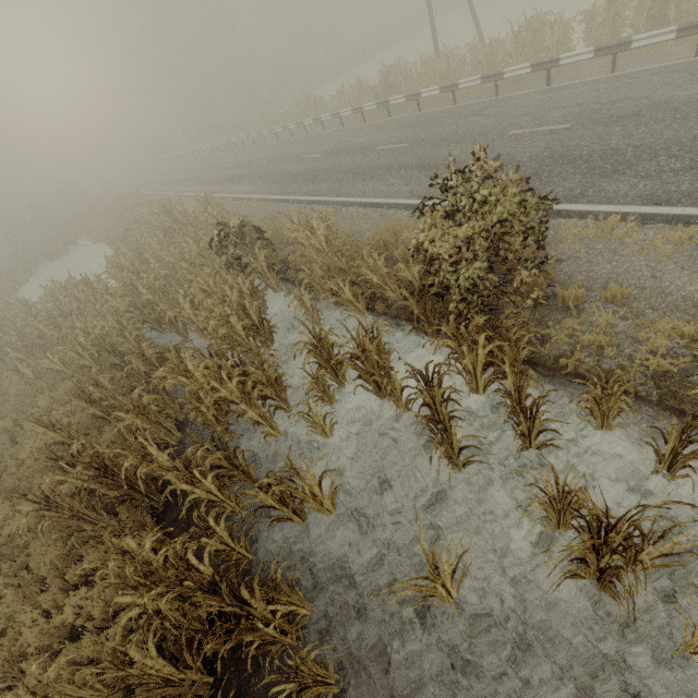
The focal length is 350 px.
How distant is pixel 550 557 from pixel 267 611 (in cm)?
326

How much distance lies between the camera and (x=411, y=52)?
34750 millimetres

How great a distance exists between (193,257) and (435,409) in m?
10.00

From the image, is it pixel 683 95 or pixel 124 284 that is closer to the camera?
pixel 683 95

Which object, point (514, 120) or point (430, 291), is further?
point (514, 120)

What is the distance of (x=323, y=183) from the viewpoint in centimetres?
1471

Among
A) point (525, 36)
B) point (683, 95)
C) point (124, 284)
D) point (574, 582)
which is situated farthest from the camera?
point (525, 36)

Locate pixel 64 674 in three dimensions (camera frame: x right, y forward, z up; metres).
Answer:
(-3.95, 4.85, -4.53)

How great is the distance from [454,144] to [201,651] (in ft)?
46.4

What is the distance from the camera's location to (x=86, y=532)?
20.1ft

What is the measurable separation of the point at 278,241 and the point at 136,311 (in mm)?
5103

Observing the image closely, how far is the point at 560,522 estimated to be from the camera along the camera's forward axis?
3.99m

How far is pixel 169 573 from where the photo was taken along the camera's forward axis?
392 centimetres

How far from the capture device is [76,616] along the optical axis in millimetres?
5469

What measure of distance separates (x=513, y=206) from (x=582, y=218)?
131 inches

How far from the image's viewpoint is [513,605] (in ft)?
12.8

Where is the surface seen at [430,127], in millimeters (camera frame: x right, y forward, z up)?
(3274, 14062, 8943)

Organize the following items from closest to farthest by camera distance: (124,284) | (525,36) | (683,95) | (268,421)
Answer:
1. (268,421)
2. (683,95)
3. (124,284)
4. (525,36)

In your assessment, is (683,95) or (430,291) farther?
(683,95)

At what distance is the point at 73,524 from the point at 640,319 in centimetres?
968

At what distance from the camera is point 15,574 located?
6559 millimetres

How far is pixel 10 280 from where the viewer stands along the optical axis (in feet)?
92.8

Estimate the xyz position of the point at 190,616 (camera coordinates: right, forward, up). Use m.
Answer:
(-1.96, 4.30, -3.30)
